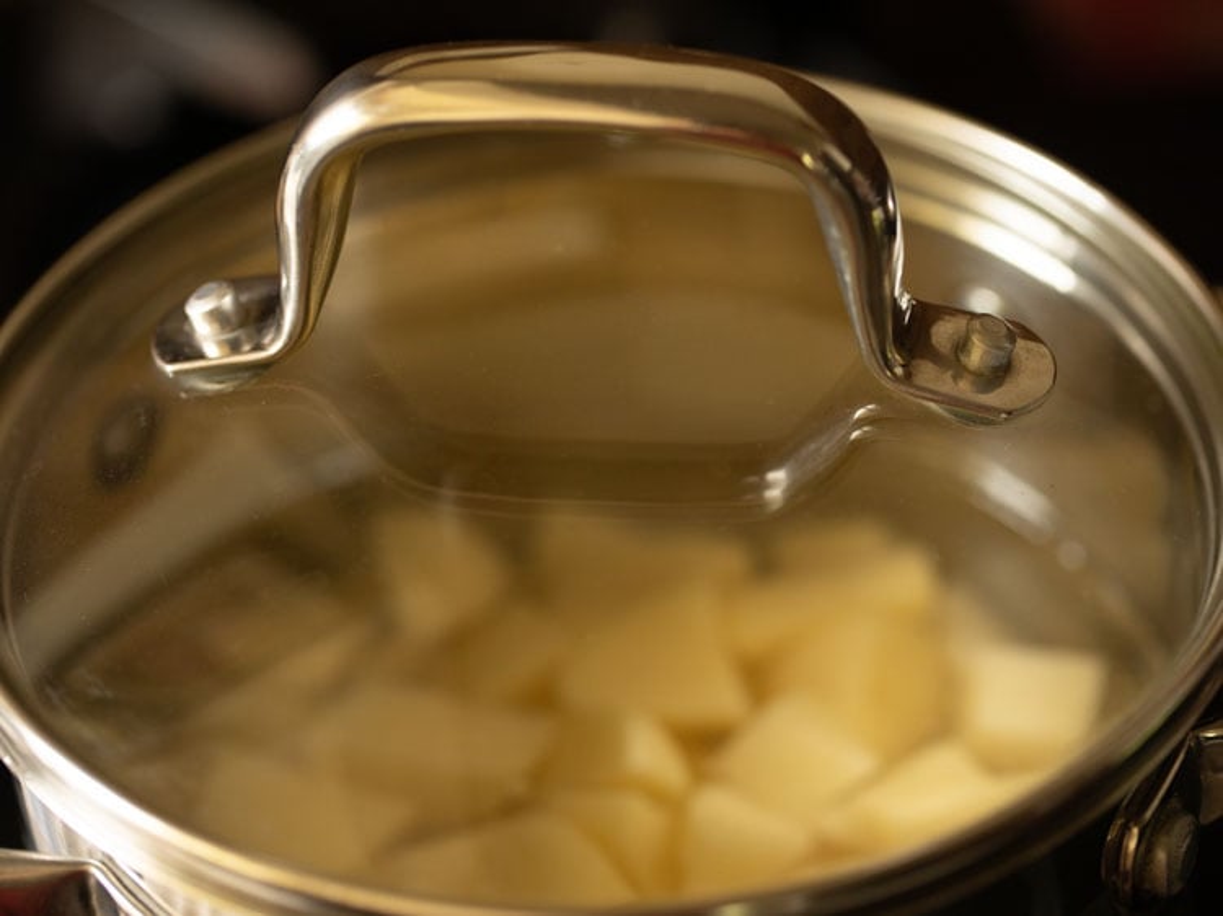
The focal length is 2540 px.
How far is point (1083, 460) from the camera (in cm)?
35.2
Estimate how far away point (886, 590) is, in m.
0.338
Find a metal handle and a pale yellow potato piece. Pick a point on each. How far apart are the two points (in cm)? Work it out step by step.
Metal handle: pixel (610, 105), depth ≈ 31.3 cm
Pale yellow potato piece: pixel (512, 864), depth ≈ 30.5 cm
Difference across the image ≈ 9.3 cm
Depth difference = 31.3 − 30.5 = 0.8 cm
Straight-line distance = √(difference across the image² + depth difference²) = √(9.3² + 0.8²) = 9.3 cm
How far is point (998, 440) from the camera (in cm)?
34.6
